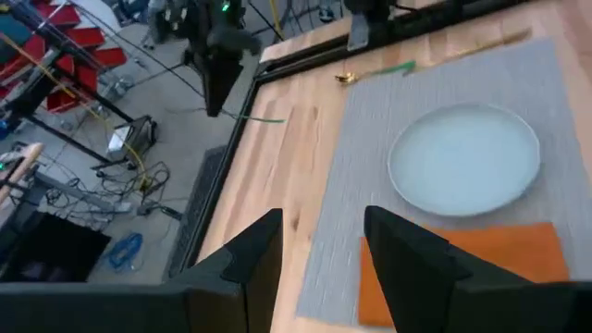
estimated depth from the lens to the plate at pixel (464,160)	18 inches.
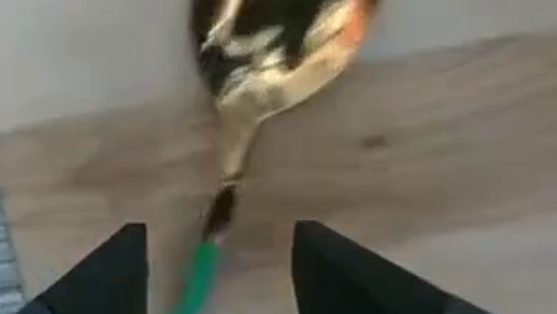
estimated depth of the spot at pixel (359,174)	5 inches.
